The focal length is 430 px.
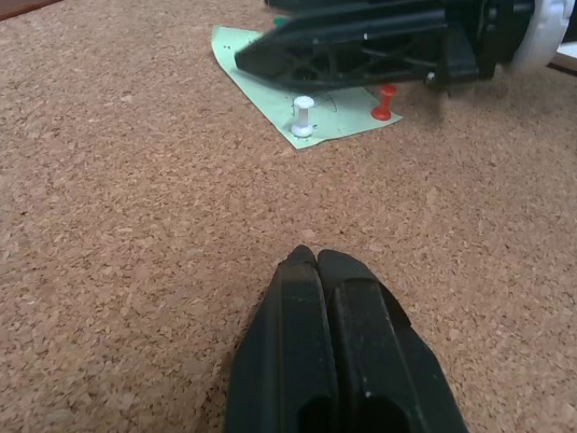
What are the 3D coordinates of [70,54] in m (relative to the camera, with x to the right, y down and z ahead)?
(-0.085, -0.063, 0.164)

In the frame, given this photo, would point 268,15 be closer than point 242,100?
No

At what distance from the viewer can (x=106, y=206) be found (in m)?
0.113

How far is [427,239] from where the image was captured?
122 mm

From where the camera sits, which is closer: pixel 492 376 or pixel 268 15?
pixel 492 376

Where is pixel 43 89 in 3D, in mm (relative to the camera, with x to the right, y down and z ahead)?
(-85, -44, 145)

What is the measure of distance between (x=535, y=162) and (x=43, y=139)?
16.9cm

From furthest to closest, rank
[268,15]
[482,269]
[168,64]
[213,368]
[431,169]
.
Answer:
[268,15] → [168,64] → [431,169] → [482,269] → [213,368]

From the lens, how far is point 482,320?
0.105 meters

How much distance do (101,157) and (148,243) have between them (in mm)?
37

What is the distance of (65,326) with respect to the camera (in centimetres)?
8.8

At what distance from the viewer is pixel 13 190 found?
0.369 feet

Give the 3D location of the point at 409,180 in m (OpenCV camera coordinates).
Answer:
(0.039, -0.012, 0.140)

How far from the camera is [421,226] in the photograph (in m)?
0.125

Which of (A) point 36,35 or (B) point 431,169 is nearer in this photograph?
(B) point 431,169

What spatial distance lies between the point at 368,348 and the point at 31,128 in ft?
0.405

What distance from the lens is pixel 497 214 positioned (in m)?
0.134

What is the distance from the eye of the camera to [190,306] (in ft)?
0.316

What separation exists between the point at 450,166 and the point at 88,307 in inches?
4.77

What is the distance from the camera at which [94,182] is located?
0.119 m

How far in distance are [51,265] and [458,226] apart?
0.364ft

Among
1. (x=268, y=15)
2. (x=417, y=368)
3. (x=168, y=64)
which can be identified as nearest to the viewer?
(x=417, y=368)

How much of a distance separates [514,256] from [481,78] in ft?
0.285
